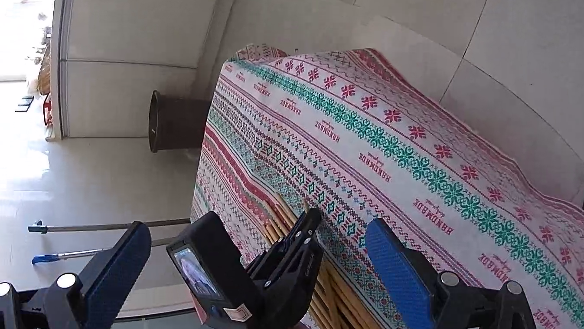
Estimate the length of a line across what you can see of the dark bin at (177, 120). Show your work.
Real size: about 21.1 cm
Edge pixels: (172, 148), (181, 98)
Size in pixels = sqrt((181 - 172)^2 + (148 - 98)^2) = 51 px
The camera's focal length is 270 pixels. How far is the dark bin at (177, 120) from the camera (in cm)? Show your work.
Distance from the camera = focal length * real size / size in pixels = 270 * 21.1 / 51 = 111.7 cm
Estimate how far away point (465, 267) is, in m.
0.139
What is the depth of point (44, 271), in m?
0.572
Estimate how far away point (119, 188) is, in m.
0.995
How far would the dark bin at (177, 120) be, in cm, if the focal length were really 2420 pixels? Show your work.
Distance from the camera = focal length * real size / size in pixels = 2420 * 21.1 / 51 = 1001.2 cm
